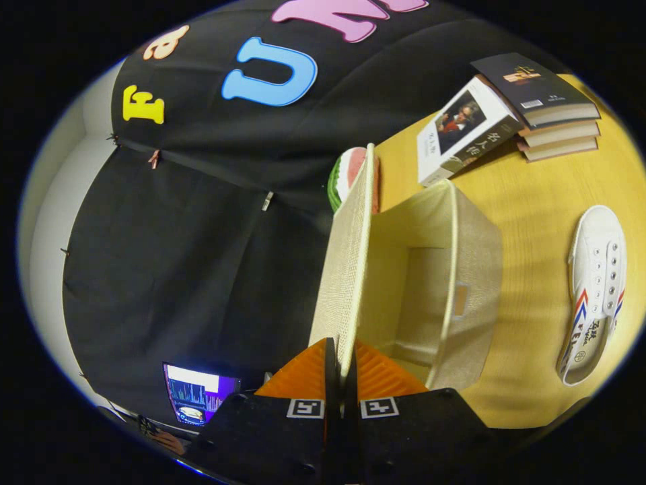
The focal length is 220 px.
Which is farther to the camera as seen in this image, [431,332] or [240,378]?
[240,378]

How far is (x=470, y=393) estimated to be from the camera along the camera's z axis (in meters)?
0.20

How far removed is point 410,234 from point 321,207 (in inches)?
33.65

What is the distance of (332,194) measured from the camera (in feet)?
1.97

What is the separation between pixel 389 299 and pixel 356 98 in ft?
2.24

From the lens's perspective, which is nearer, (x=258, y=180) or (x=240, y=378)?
(x=240, y=378)

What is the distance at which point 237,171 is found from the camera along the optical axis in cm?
102.0

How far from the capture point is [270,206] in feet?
3.75

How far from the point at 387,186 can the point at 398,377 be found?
23.76 inches

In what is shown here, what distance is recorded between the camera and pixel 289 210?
1.18 meters

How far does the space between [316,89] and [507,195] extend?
647mm

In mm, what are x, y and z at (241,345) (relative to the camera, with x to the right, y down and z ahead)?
(-413, 571, 929)

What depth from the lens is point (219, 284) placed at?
962mm

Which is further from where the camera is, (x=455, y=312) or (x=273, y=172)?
(x=273, y=172)

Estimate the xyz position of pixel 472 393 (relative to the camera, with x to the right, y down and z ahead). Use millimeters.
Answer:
(227, 269, 201)

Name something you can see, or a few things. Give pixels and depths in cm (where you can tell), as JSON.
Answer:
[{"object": "wooden table", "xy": [531, 202]}, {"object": "storage box", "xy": [437, 283], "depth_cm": 36.4}]

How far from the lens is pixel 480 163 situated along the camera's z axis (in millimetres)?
324

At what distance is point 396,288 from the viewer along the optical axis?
16.59 inches
